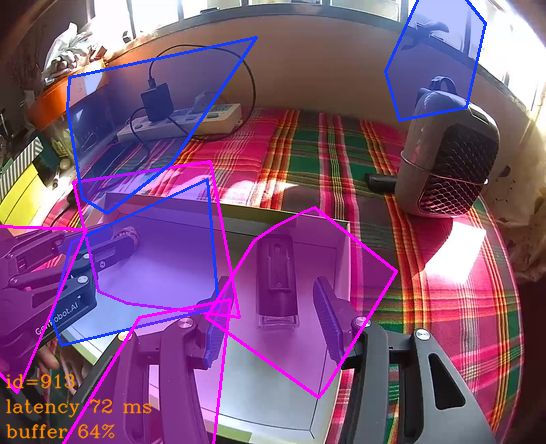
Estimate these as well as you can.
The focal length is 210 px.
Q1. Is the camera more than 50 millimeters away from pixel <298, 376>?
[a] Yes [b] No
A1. [a]

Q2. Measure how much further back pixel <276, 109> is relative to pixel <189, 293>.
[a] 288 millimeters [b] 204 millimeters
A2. [b]

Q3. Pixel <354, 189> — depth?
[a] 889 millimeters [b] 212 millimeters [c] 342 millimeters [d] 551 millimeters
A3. [b]

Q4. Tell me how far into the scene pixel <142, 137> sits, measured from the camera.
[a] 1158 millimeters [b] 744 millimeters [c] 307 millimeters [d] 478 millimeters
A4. [c]

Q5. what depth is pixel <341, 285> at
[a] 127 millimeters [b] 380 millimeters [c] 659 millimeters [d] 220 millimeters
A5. [a]

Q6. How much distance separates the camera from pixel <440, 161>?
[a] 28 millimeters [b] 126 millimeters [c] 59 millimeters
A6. [b]

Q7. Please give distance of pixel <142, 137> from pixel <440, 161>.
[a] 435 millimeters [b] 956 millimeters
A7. [a]

